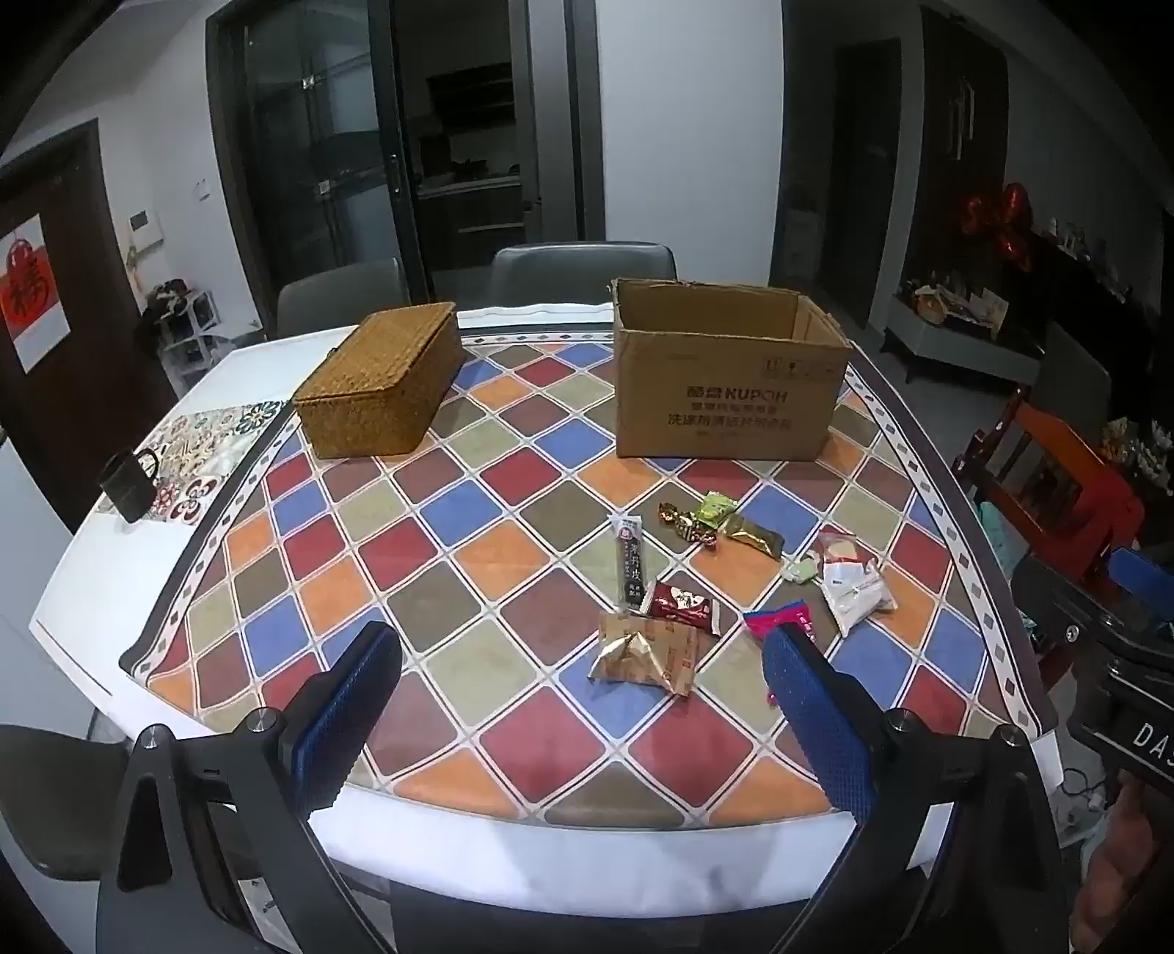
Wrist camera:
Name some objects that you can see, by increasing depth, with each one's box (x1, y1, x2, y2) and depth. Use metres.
brown snack packet: [589, 613, 700, 696], 0.292 m
pink candy wrapper: [745, 602, 814, 641], 0.308 m
white snack packet: [820, 562, 897, 638], 0.315 m
dark red snack packet: [641, 581, 719, 636], 0.334 m
green snack packet: [781, 555, 819, 583], 0.354 m
grey snack stick packet: [610, 516, 645, 611], 0.386 m
cardboard box: [613, 279, 852, 461], 0.389 m
brown snack packet: [721, 514, 784, 561], 0.392 m
green snack packet: [693, 492, 737, 530], 0.405 m
brown woven basket: [293, 302, 465, 459], 0.444 m
dark grey chair: [488, 242, 677, 307], 0.798 m
dark grey chair: [277, 258, 410, 338], 0.880 m

